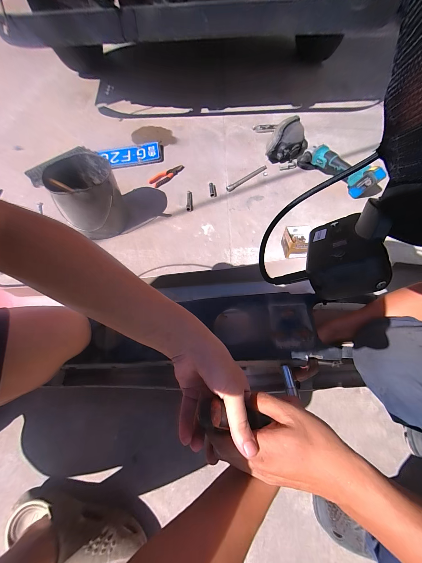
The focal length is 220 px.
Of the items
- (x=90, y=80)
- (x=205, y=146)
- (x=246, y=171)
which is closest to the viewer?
(x=246, y=171)

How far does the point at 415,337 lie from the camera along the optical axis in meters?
0.320

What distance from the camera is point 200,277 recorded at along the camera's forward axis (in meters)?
0.587

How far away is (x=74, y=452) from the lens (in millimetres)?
522

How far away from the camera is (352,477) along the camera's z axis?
19.4 cm

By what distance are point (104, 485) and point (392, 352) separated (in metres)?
0.644

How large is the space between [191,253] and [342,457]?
71.3 centimetres

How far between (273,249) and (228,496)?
29.02 inches

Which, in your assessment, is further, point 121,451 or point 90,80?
point 90,80

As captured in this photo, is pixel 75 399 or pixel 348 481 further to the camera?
pixel 75 399

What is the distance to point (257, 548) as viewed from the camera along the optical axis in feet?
1.383

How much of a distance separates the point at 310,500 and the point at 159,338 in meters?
0.543

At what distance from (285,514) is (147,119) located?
181.4cm

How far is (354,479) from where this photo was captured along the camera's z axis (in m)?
0.193

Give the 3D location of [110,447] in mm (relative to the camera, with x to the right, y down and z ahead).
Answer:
(-249, 410, 526)

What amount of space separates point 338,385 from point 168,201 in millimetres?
899

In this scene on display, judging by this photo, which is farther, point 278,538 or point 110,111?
point 110,111

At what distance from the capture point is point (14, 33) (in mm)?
953

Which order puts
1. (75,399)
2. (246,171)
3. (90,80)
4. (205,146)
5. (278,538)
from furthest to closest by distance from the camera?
(90,80) > (205,146) > (246,171) > (75,399) > (278,538)

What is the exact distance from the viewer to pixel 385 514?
18.0cm

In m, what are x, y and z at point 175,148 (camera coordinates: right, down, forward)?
(-0.195, -0.730, 1.207)

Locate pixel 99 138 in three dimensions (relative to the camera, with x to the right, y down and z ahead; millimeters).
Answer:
(-680, -869, 1330)

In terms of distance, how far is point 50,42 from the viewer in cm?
101.8
